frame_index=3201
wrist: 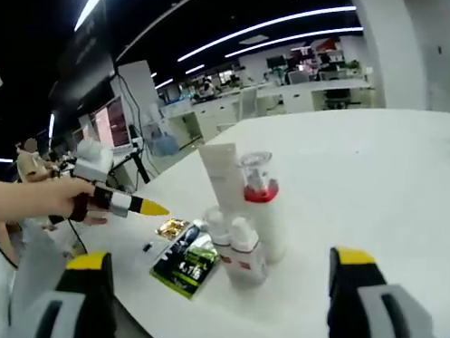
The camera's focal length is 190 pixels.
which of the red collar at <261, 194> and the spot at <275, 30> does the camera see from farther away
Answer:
spot at <275, 30>
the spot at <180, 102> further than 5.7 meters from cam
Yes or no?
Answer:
No.
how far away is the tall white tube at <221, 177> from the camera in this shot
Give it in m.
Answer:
0.244
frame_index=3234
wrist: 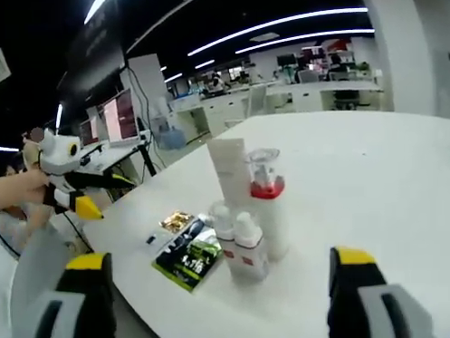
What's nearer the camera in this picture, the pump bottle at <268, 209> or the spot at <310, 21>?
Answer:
pump bottle at <268, 209>
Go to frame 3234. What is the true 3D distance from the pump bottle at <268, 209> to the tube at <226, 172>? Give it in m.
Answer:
0.072
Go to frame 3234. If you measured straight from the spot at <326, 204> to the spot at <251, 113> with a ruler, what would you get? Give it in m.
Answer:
1.761
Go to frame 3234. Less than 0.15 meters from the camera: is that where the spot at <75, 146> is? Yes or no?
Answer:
No.
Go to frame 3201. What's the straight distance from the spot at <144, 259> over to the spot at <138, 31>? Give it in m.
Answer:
3.989
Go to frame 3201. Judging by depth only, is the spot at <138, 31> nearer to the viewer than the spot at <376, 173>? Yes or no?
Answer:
No.
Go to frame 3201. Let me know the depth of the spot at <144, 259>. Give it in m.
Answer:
0.336
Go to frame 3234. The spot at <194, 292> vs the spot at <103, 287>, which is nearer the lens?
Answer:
spot at <103, 287>
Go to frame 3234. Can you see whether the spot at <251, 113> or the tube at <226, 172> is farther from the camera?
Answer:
spot at <251, 113>
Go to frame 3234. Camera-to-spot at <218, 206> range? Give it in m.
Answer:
0.227
